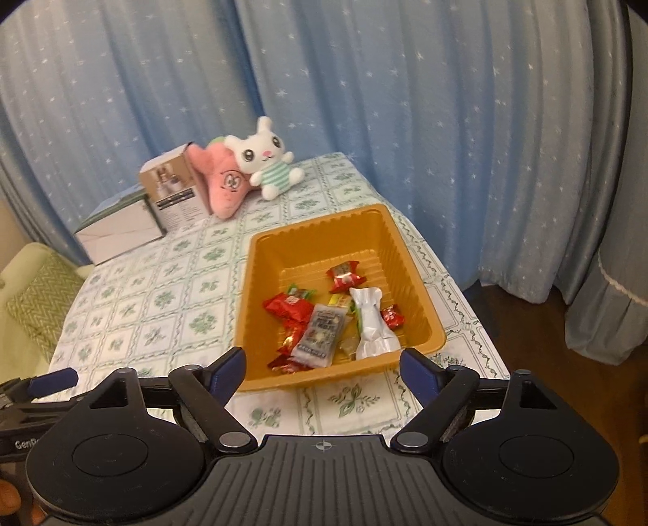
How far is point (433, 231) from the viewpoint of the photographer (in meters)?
1.021

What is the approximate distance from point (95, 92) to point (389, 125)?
1.015 metres

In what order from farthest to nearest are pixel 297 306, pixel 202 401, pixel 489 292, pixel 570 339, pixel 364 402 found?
1. pixel 489 292
2. pixel 570 339
3. pixel 297 306
4. pixel 364 402
5. pixel 202 401

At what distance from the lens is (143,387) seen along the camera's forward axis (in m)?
0.080

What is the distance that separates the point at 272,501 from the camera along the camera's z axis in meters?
0.041

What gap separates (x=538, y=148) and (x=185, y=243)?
3.587 feet

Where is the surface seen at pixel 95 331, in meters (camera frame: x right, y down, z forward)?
(-0.472, 0.106, 0.497)

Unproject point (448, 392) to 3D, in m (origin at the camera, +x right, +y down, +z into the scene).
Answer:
(0.035, 0.031, 0.076)

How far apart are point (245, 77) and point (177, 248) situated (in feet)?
1.635

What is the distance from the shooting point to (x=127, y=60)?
0.649 metres

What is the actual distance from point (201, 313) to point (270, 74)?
637 mm

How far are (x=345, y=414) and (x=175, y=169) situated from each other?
2.087ft

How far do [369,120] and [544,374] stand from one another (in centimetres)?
110.3

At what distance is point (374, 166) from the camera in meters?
0.908

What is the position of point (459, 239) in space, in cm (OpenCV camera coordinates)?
(50.9, -15.3, 104.3)

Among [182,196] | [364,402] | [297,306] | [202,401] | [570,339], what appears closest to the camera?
[202,401]

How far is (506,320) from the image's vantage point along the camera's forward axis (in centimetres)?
111.3

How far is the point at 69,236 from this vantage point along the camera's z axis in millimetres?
1151

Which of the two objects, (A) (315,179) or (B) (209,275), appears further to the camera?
(A) (315,179)

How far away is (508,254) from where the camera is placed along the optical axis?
3.546 ft

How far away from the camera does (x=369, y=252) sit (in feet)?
1.530

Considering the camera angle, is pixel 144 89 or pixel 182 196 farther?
pixel 144 89

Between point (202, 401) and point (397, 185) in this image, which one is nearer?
point (202, 401)
